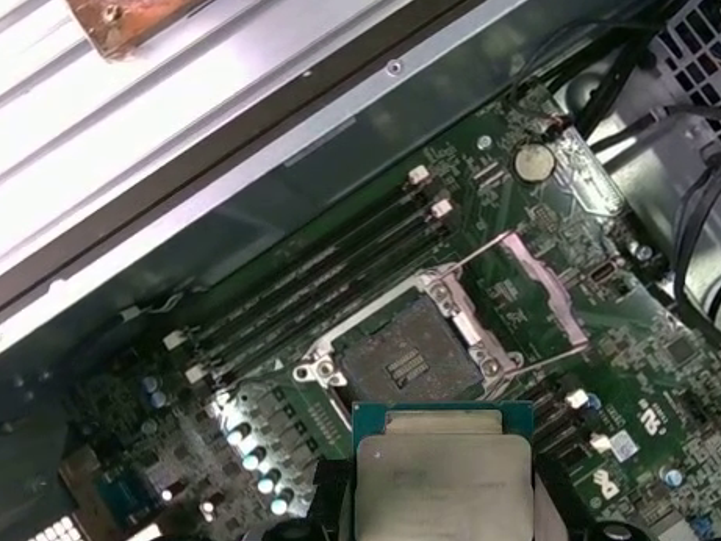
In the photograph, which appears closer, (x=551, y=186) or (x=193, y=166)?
(x=193, y=166)

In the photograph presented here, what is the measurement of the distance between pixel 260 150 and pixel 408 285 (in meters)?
0.158

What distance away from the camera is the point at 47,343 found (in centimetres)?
25.5

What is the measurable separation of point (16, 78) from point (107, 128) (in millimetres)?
62

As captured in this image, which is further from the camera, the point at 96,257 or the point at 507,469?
the point at 96,257

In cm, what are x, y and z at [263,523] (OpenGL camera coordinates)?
(-4.9, -12.8, -32.5)

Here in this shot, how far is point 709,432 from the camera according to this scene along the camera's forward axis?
306 millimetres

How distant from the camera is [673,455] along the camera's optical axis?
309 millimetres

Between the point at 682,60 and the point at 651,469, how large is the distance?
0.211 metres

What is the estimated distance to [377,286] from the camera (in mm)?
322

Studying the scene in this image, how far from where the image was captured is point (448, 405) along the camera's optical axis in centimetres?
18.3

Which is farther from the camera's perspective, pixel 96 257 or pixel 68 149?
pixel 68 149

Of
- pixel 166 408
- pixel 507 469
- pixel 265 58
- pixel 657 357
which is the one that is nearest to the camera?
pixel 507 469

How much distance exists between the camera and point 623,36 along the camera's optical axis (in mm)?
326

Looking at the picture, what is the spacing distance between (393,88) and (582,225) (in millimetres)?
178

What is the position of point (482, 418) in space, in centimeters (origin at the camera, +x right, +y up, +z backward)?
(3.4, -4.0, -17.0)

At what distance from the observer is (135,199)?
7.10 inches

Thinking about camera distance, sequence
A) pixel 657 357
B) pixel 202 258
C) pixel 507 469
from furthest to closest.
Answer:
pixel 657 357 > pixel 202 258 > pixel 507 469

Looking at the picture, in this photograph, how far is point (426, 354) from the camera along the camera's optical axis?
0.318 m

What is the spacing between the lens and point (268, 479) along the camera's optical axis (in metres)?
0.319

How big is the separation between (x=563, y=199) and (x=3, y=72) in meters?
0.326

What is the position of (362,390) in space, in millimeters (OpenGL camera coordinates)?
(1, -61, -321)

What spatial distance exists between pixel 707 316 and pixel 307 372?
21.2cm
